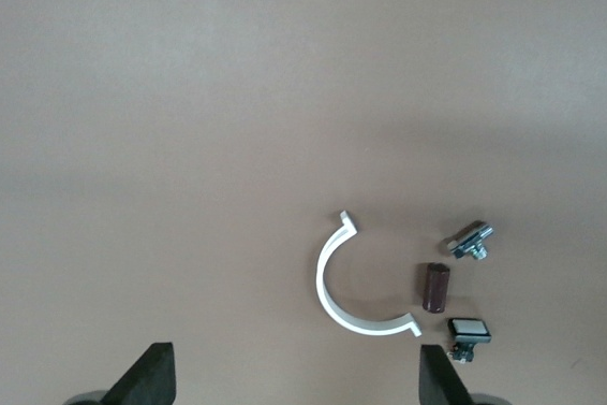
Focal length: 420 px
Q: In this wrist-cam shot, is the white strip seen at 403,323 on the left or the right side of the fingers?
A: Right.
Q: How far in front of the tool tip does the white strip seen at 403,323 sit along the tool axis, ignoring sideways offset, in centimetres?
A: 38.9 centimetres.
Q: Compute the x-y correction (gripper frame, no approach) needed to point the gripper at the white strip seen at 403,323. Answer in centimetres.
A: Right by 11.9 centimetres and down by 12.5 centimetres.
